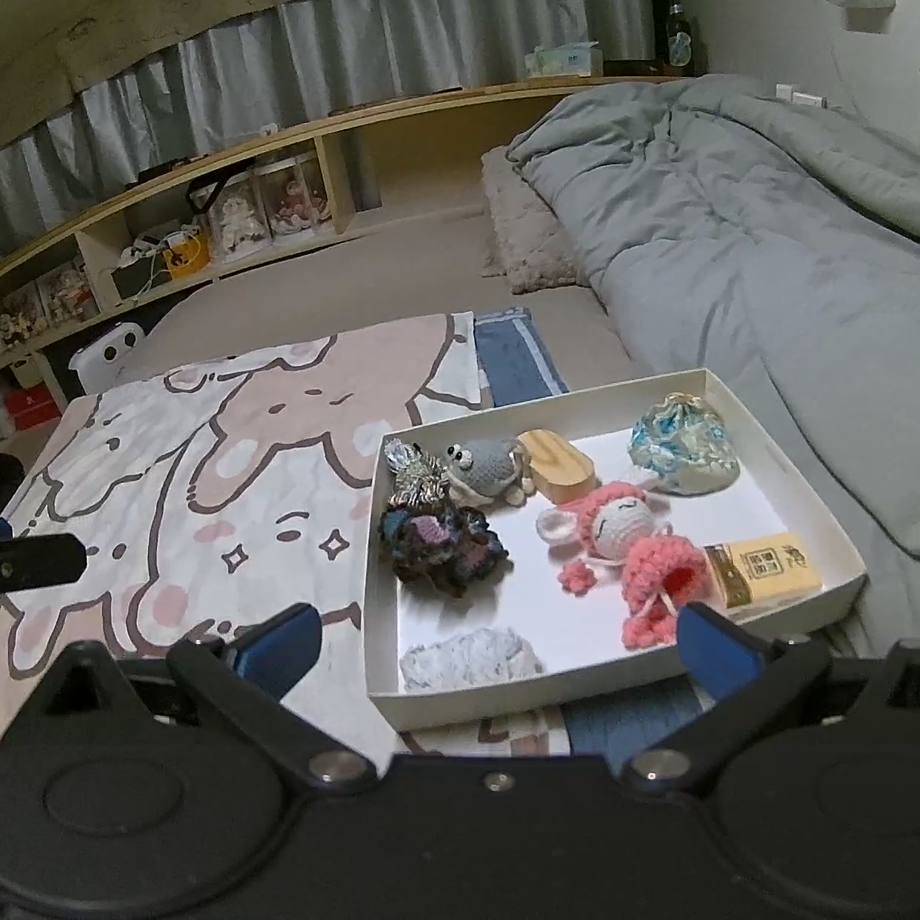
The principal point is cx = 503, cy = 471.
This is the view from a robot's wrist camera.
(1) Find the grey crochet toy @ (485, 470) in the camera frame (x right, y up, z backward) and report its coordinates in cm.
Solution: [-1.5, 0.2, -43.5]
